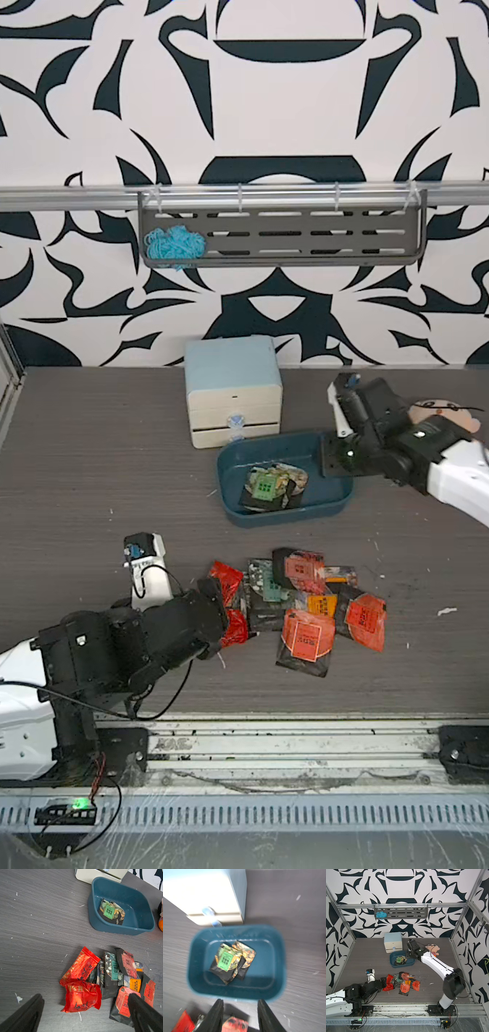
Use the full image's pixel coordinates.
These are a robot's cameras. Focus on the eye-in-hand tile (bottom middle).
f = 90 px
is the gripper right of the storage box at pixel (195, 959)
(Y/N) Y
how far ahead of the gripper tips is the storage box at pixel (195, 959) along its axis The storage box at pixel (195, 959): 16.0 centimetres.
